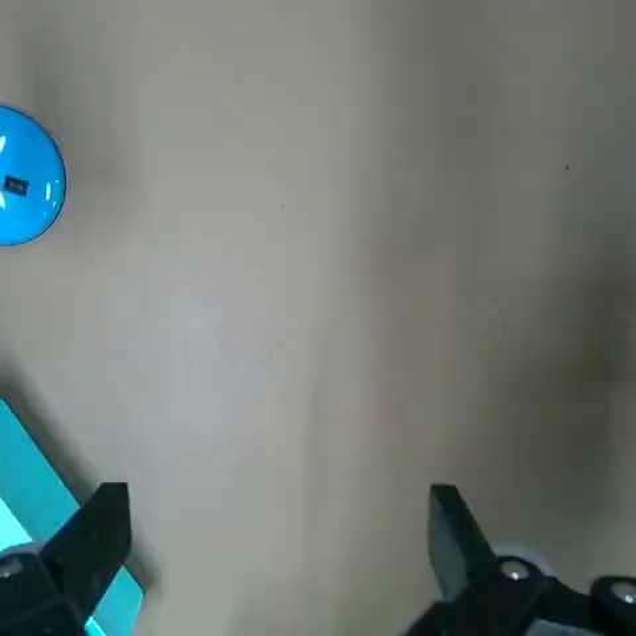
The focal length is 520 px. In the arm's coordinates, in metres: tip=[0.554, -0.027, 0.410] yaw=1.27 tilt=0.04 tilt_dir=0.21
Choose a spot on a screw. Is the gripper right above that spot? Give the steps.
Screw: at (623, 590)
Going straight down, the gripper lands at: (300, 309)
Gap right in the image: about 0.063 m
Gap up in the image: about 0.014 m (as if seen from straight overhead; perspective puts the point's pixel below the landing spot)
Image right, in the arm's axes = (cos(yaw), sin(yaw)) = (cos(1.27), sin(1.27)) = (0.296, 0.955)
Image up, in the arm's axes = (-sin(yaw), cos(yaw)) = (-0.955, 0.296)
Move = gap right * image right + gap up * image up = 0.063 * (0.296, 0.955) + 0.014 * (-0.955, 0.296) = (0.005, 0.064) m
New position = tip + move = (0.554, -0.027) + (0.005, 0.064) = (0.559, 0.037) m
Length of the move = sqrt(0.005^2 + 0.064^2) = 0.064 m
Lined up (within 0.02 m)? 0.064 >= 0.02, so no
